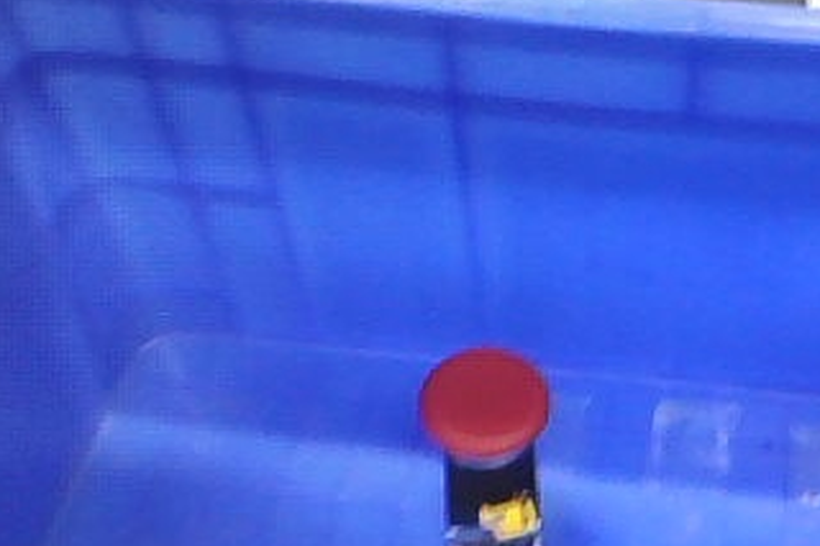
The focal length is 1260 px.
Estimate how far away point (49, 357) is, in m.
0.414
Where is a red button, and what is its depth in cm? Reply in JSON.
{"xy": [488, 390], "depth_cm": 36.8}
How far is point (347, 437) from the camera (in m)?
0.446
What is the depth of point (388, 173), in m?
0.395
